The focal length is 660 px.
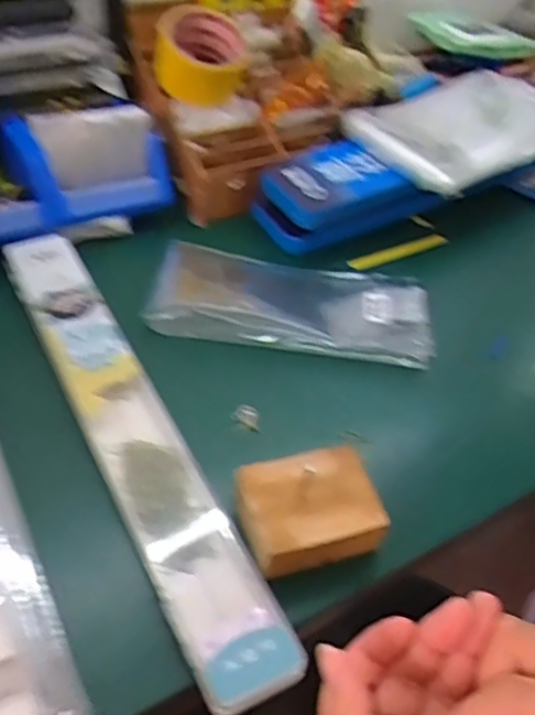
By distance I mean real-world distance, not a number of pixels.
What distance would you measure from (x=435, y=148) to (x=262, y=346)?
0.288 metres

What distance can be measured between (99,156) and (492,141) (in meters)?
0.502

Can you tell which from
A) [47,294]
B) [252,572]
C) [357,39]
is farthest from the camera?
[357,39]

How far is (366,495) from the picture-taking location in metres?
0.439

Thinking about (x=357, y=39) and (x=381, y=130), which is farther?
(x=357, y=39)

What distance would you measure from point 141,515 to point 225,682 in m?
0.121

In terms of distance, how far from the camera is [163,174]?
663mm

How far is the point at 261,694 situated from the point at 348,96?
0.598m

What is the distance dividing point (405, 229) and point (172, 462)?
39.1cm

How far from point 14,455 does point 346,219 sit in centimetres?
38.6

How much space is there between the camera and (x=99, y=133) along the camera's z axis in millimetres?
610

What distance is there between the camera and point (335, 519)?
424 mm

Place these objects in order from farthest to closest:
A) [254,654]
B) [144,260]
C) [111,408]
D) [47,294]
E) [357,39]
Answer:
[357,39]
[144,260]
[47,294]
[111,408]
[254,654]

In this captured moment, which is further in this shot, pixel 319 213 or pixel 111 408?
pixel 319 213

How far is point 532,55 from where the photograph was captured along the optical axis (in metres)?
0.811

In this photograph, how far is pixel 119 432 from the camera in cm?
49.0

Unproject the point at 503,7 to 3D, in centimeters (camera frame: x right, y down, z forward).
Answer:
(31.2, -46.3, 89.2)

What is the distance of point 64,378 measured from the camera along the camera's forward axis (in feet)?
1.660

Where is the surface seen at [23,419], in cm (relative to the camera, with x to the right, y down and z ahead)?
(-19.9, 5.0, 53.3)

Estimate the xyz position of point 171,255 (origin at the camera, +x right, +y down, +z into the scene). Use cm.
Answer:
(-9.3, -9.9, 64.0)

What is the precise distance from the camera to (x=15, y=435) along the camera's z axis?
52.7cm

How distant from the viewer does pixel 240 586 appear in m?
0.409

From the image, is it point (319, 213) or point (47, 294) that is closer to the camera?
point (47, 294)
